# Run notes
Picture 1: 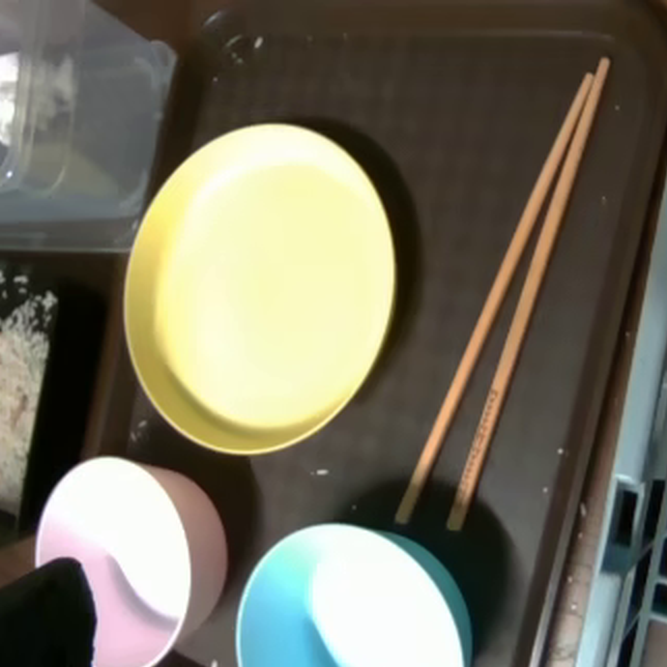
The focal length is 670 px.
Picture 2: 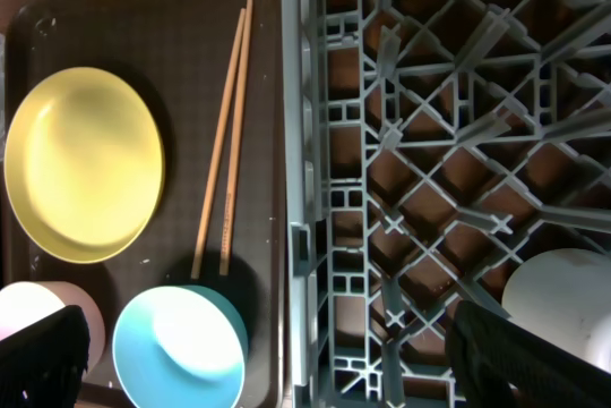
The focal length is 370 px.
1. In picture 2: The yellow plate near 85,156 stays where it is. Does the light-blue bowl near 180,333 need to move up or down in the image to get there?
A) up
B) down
A)
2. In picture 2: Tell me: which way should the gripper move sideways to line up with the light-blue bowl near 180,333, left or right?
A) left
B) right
A)
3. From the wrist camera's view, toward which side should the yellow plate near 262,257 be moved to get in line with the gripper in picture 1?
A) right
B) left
A)
